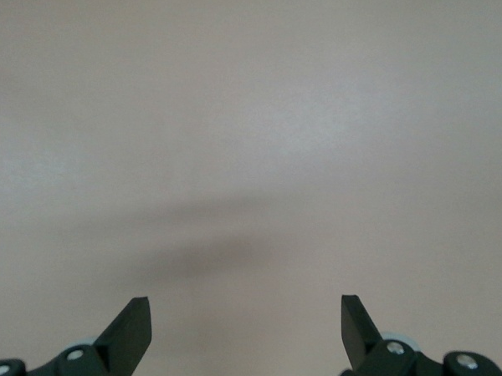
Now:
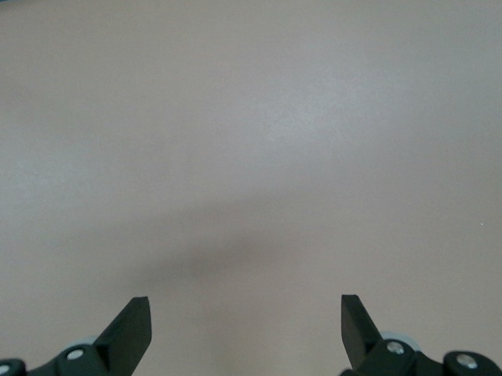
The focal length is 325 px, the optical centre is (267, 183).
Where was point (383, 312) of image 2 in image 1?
hidden
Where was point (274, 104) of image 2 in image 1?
[290, 113]
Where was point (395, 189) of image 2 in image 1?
[416, 212]
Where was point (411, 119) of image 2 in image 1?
[438, 138]
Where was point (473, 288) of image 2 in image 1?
[496, 326]
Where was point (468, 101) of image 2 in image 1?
[501, 121]
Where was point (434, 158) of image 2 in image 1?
[461, 181]
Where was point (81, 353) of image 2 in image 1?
on the gripper
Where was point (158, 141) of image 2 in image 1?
[161, 146]
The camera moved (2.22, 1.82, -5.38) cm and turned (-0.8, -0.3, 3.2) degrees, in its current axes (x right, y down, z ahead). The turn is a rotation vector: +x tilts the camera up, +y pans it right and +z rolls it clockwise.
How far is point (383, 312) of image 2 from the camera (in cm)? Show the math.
In image 1: hidden, so can't triangulate
Estimated depth: about 64.0 cm
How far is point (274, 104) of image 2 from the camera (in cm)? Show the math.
In image 1: (290, 113)
Lens distortion: small
With the camera's turn undone = (290, 113) rotated by (0.8, 0.3, -3.2) degrees = (288, 107)
Disparity in x = 288 - 274 = 14 px
Pixels from centre = 288 - 267 = 21 px
Depth = (focal length * move right - pixels from centre * move ahead) / disparity = (325 * 2.22 - 21 * (-5.38)) / 14 = (721.5 - (-112.98)) / 14 = 834.48 / 14 = 59.6 cm
